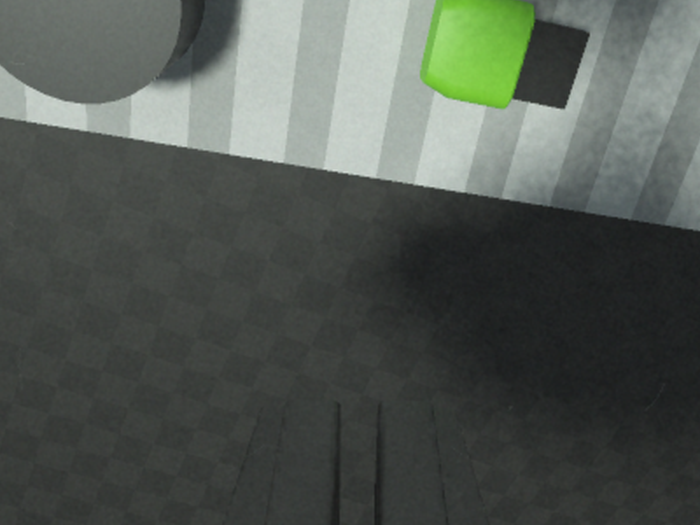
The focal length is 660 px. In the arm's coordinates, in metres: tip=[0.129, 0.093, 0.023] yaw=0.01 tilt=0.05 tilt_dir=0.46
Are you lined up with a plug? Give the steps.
Plug: at (499, 51)
Going straight down, the gripper lands at: (346, 217)
Offset right in the image ~ 0.032 m
Offset up in the image ~ 0.045 m
Image right, in the arm's axes = (cos(yaw), sin(yaw)) = (cos(0.01), sin(0.01)) = (1.000, 0.010)
Image up, in the arm's axes = (-sin(yaw), cos(yaw)) = (-0.010, 1.000)
Move = offset right * image right + offset up * image up = 0.032 * (1.000, 0.010) + 0.045 * (-0.010, 1.000) = (0.032, 0.045) m
Target = tip + move = (0.129, 0.093) + (0.032, 0.045) = (0.161, 0.138) m
Length of the move = sqrt(0.032**2 + 0.045**2) = 0.055 m
Lined up (within 0.02 m)? 0.055 >= 0.02, so no
